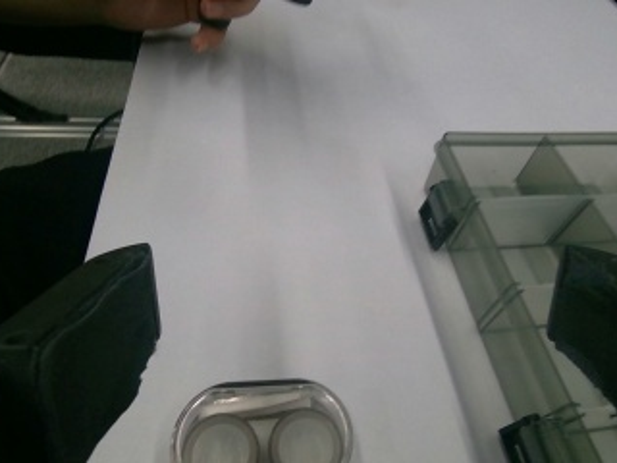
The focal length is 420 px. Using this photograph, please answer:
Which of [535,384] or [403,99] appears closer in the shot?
[535,384]

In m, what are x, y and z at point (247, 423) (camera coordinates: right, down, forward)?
(-0.022, 0.070, 0.153)

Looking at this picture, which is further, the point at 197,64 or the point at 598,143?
the point at 197,64

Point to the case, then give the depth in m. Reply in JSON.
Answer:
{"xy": [263, 429], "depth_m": 0.156}

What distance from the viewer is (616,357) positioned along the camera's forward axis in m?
0.07

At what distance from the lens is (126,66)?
1.39 m

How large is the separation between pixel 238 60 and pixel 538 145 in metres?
0.22

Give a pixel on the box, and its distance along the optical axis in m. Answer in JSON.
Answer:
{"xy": [575, 222], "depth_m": 0.217}

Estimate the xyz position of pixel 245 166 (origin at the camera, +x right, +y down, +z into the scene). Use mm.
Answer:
(-38, -39, 256)

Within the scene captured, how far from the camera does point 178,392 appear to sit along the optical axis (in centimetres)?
17.4

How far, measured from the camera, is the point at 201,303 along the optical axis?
0.20 m

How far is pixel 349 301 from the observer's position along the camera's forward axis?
8.09 inches

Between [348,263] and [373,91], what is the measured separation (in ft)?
0.53

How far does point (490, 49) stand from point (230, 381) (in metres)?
0.36

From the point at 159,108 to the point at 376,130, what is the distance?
0.486 feet

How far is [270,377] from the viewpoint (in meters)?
0.18

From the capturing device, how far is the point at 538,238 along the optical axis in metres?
0.23

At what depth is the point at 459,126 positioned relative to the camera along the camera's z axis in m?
0.30
